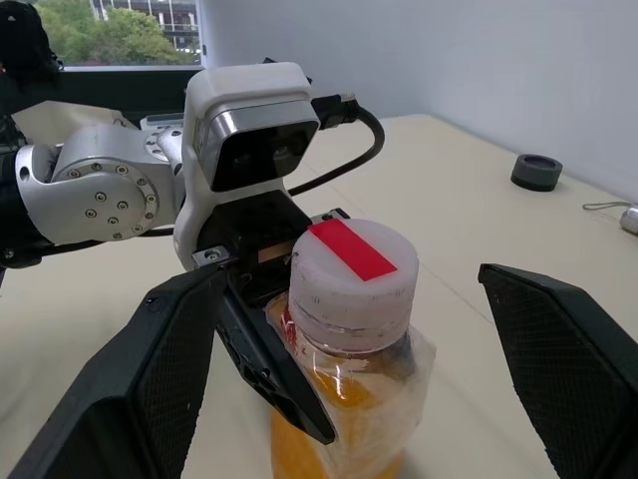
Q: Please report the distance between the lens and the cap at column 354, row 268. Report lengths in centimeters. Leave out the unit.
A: 10.6
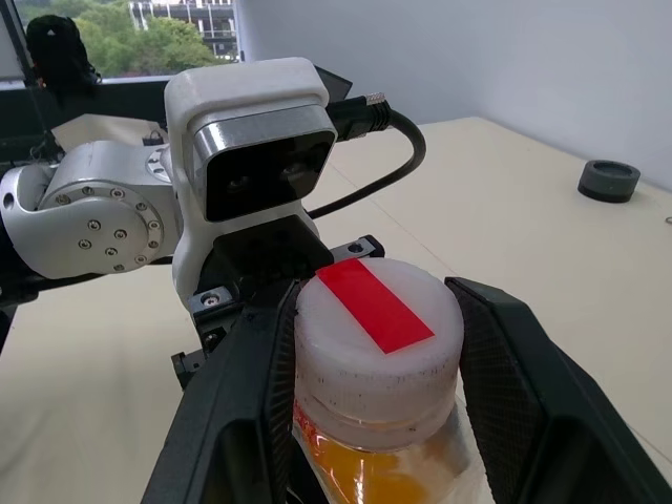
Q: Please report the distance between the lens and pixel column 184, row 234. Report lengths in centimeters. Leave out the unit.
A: 15.6
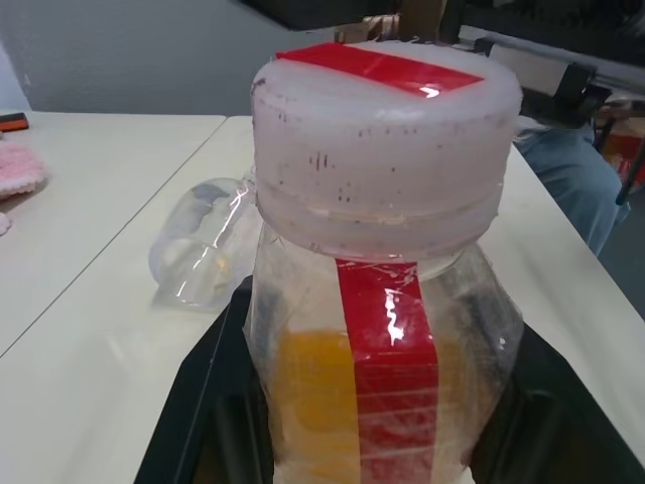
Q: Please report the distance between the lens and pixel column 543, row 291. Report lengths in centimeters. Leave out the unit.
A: 26.7
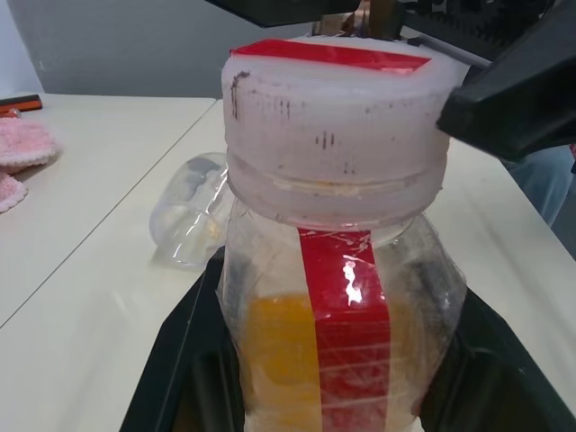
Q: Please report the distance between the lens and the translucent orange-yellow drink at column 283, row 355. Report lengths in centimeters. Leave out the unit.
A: 6.0
